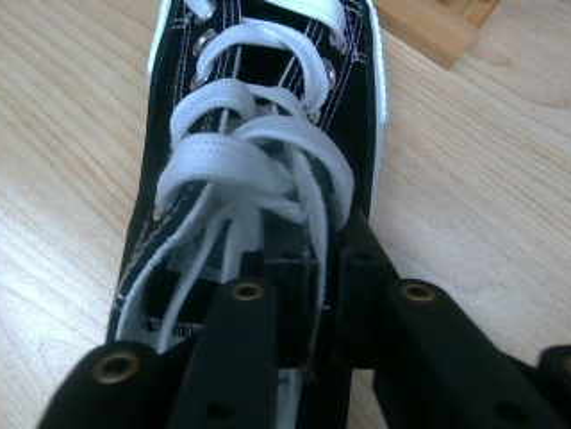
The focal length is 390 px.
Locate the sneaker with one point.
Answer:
[250,115]

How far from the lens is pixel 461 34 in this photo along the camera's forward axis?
18.2cm

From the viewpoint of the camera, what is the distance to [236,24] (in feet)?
0.39

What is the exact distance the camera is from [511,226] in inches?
6.63

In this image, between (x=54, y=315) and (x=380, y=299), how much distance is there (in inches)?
4.92

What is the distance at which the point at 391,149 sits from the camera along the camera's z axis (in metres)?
0.17

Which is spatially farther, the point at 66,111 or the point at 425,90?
the point at 425,90

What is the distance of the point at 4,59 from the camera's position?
16.7 centimetres

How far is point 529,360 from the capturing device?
0.503 feet

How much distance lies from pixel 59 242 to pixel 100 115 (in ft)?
0.18

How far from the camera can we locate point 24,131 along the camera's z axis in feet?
0.52

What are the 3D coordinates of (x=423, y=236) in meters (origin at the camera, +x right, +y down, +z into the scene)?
(0.057, 0.009, 0.163)

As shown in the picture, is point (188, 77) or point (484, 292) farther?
point (484, 292)

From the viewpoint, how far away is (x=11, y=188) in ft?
0.50

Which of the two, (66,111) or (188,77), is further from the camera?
(66,111)

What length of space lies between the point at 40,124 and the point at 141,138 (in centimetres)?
4.4

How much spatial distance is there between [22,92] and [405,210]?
0.17 m

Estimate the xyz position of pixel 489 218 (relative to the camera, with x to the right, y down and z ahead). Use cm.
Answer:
(8.7, 0.2, 16.8)
